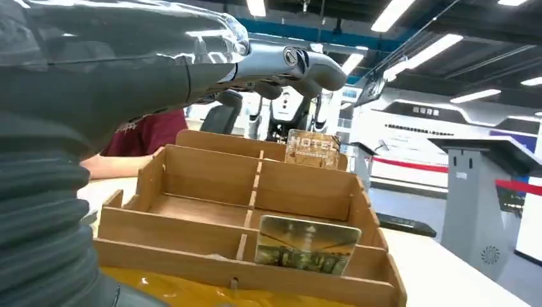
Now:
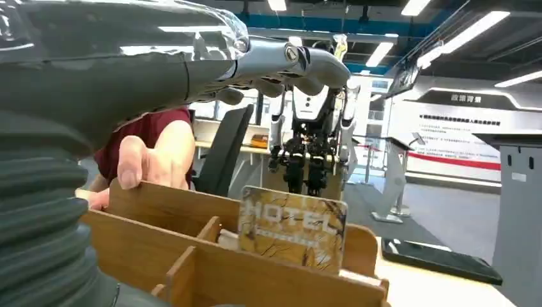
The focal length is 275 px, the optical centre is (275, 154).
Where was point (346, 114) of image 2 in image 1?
[320, 117]
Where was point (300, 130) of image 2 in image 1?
[276, 130]
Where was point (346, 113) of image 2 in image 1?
[319, 116]
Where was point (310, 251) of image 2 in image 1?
[325, 162]
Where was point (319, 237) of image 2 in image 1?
[330, 155]
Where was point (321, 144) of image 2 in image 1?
hidden
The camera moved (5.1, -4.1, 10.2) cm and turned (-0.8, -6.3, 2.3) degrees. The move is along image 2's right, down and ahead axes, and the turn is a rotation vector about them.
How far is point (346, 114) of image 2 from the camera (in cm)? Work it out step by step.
Match in image 1: (320, 117)
Lens distortion: small
Corrected for the turn = (320, 117) rotated by (0.8, 6.3, -2.3) degrees = (350, 110)
Disparity in x = 350 - 346 = 4 px, too small to triangulate
Estimated depth ≈ 182.0 cm
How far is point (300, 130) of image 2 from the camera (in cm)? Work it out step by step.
Match in image 1: (276, 130)
Lens distortion: small
Corrected for the turn = (276, 130) rotated by (0.8, 6.3, -2.3) degrees = (305, 125)
Disparity in x = 305 - 300 = 5 px, too small to triangulate
Estimated depth ≈ 209.5 cm
